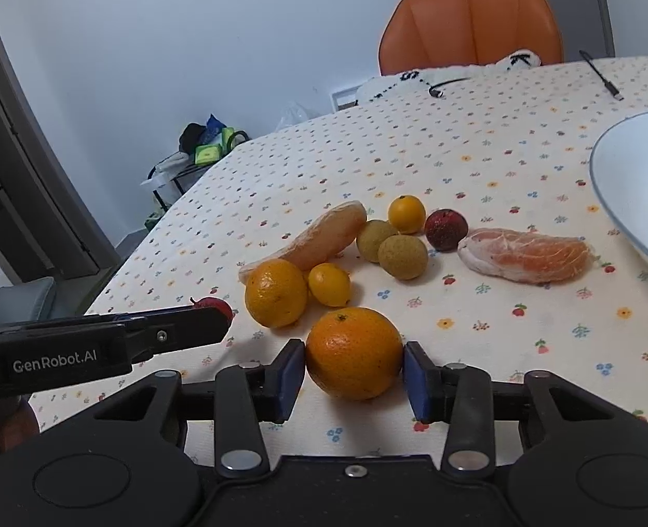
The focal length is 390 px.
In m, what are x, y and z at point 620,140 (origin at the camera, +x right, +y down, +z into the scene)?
(0.182, -0.076, 0.180)

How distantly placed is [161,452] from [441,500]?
0.150ft

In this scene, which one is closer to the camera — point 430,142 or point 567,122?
point 567,122

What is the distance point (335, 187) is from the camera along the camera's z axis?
35.0 cm

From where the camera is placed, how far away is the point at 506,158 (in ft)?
0.92

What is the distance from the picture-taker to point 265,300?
211 millimetres

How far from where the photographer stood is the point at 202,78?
5.871 feet

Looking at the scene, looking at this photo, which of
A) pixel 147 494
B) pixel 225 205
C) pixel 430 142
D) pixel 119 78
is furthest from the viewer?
pixel 119 78

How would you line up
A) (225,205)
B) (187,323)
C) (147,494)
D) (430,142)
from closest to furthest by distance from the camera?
1. (147,494)
2. (187,323)
3. (430,142)
4. (225,205)

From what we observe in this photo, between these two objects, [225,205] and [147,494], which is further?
[225,205]

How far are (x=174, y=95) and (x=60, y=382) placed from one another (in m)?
2.15

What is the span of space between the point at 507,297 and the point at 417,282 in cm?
5.2

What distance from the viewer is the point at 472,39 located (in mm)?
787

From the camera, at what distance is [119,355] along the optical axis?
4.89 inches

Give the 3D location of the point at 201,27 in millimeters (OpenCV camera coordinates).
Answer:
(-634, -1160, 1609)

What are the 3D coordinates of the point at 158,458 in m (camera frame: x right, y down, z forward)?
(-0.028, 0.032, 0.055)

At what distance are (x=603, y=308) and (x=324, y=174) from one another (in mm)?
293

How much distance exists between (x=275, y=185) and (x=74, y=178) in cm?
279.8

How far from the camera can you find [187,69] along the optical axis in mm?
1771

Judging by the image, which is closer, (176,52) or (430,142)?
(430,142)

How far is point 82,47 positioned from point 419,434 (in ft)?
8.57

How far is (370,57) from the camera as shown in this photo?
156.7 cm

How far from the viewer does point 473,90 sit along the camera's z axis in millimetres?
440
